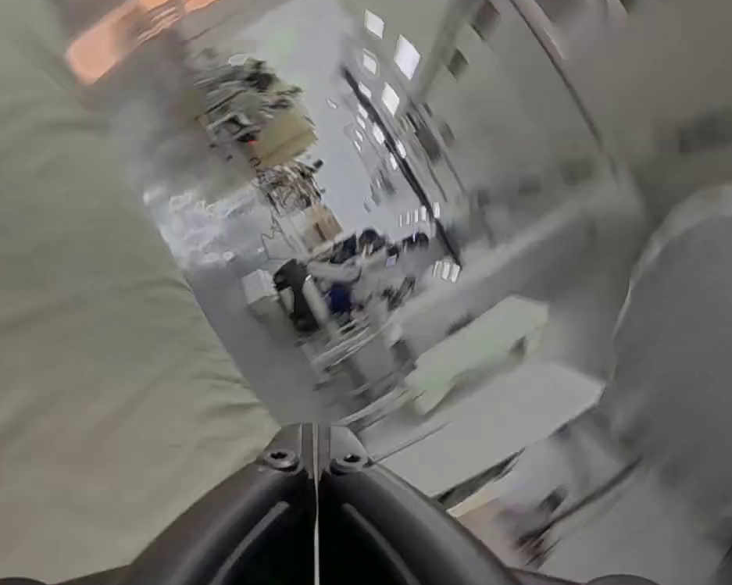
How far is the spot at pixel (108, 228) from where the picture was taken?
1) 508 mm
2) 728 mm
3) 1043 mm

2) 728 mm

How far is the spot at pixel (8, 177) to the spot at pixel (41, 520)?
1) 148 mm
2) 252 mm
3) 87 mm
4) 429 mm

4) 429 mm

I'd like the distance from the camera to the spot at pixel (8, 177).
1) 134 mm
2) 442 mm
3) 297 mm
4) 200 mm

2) 442 mm

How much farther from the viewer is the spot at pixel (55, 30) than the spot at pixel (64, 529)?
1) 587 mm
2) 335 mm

2) 335 mm

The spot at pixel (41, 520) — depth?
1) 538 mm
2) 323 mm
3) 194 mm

2) 323 mm

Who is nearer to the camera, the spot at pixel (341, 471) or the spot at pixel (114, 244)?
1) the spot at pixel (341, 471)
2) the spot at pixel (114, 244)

1) the spot at pixel (341, 471)

